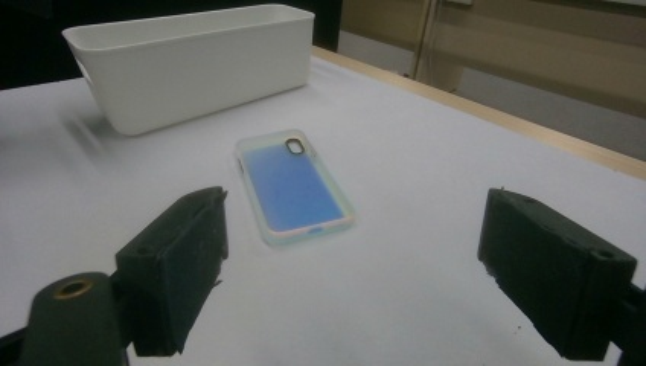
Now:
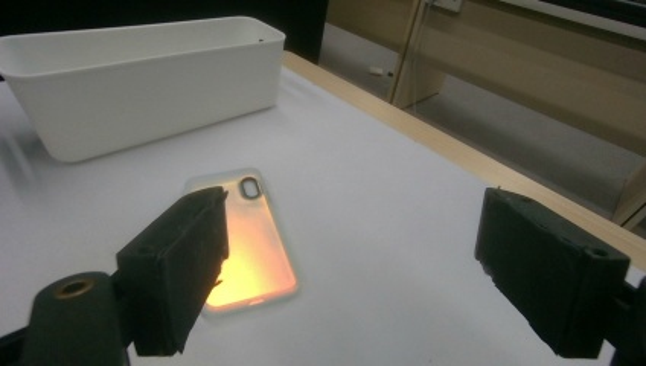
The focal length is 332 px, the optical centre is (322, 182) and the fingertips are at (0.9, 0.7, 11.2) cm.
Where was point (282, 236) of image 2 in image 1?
[330, 181]
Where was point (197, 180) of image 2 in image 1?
[246, 142]
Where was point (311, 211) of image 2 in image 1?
[354, 162]
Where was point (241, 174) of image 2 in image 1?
[285, 135]
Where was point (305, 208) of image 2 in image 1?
[348, 160]
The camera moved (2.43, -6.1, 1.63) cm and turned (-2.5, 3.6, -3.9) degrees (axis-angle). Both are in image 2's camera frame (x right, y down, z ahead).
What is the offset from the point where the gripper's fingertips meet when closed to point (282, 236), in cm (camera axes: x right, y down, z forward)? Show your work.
Same point in image 1: (330, 181)
Lens distortion: small
With the camera's turn undone = (330, 181) rotated by (2.5, -3.6, 3.9) degrees = (310, 166)
Disparity in y = 166 − 236 = -70 px
Pixels from centre = 166 − 182 = -16 px
Depth = (focal length × move down − pixels from centre × move ahead) ÷ disparity = (332 × (-6.1) − (-16) × 1.63) ÷ (-70) = (-2025.2 − (-26.08)) ÷ (-70) = -1999.12 ÷ (-70) = 28.6 cm
Right of the camera = (x − centre x) × depth ÷ focal length = (282 − 322) × 28.6 ÷ 332 = -3.4 cm
Down from the camera = (y − centre y) × depth ÷ focal length = (236 − 182) × 28.6 ÷ 332 = 4.7 cm
Offset = (right, down, depth) − fingertips = (-3.4, 4.7, 28.6) − (0.9, 0.7, 11.2) = (-4.3, 4.0, 17.4) cm
Between the fingers? no
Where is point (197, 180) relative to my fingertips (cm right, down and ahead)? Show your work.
Same point in image 1: (246, 142)
Lens distortion: small
With the camera's turn undone = (246, 142) rotated by (2.5, -3.6, 3.9) degrees = (227, 121)
Disparity in y = 121 − 180 = -59 px
Pixels from centre = 121 − 182 = -61 px
Depth = (focal length × move down − pixels from centre × move ahead) ÷ disparity = (332 × (-6.1) − (-61) × 1.63) ÷ (-59) = (-2025.2 − (-99.43)) ÷ (-59) = -1925.77 ÷ (-59) = 32.6 cm
Right of the camera = (x − centre x) × depth ÷ focal length = (197 − 322) × 32.6 ÷ 332 = -12.3 cm
Down from the camera = (y − centre y) × depth ÷ focal length = (180 − 182) × 32.6 ÷ 332 = -0.2 cm
Offset = (right, down, depth) − fingertips = (-12.3, -0.2, 32.6) − (0.9, 0.7, 11.2) = (-13.2, -0.9, 21.4) cm
Between the fingers? no
